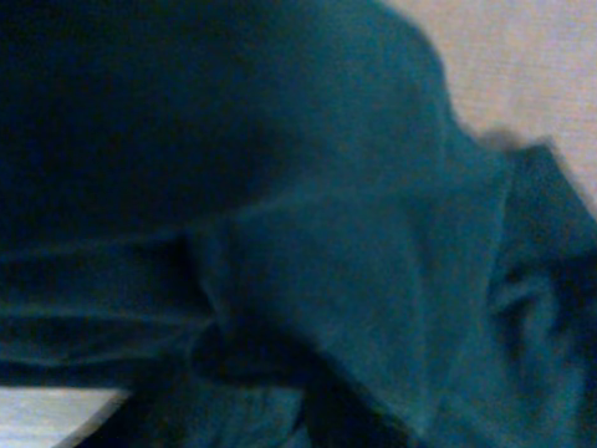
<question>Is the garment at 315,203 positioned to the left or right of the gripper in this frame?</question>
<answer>Right</answer>
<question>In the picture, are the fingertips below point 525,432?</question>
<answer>No</answer>
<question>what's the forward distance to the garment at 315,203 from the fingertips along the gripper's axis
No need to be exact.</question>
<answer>0.12 metres</answer>
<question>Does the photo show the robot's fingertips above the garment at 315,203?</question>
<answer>No</answer>
